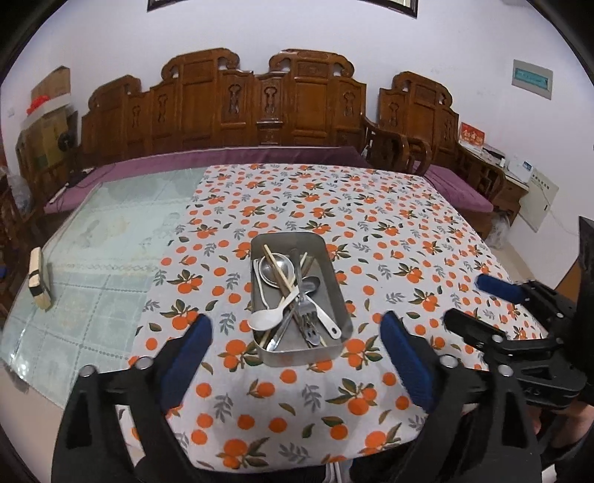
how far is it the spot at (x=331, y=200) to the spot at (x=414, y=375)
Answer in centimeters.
roughly 54.5 cm
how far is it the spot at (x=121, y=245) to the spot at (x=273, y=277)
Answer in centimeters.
roughly 38.2 cm
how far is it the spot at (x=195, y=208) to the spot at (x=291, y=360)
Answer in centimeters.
roughly 43.7 cm
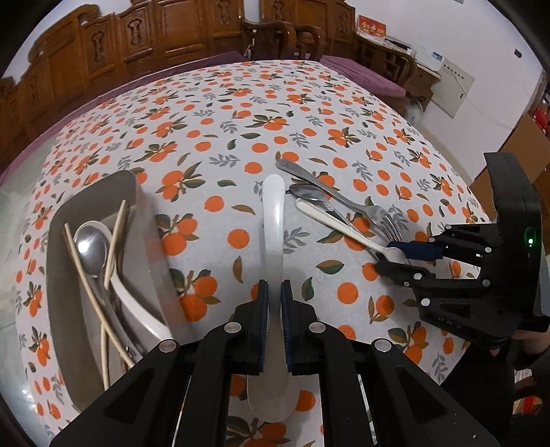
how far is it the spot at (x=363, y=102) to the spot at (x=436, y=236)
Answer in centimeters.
roughly 38.5 cm
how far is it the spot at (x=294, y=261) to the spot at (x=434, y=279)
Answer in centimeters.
roughly 12.6 cm
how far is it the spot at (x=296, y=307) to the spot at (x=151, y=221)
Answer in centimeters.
roughly 15.7 cm
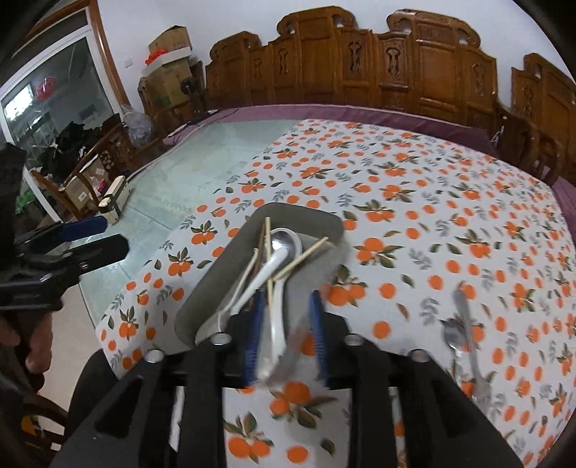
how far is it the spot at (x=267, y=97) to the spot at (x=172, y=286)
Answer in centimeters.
roughly 148.1 cm
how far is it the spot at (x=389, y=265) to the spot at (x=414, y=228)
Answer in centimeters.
roughly 8.1 cm
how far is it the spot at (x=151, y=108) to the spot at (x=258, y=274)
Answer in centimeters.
roughly 199.6 cm
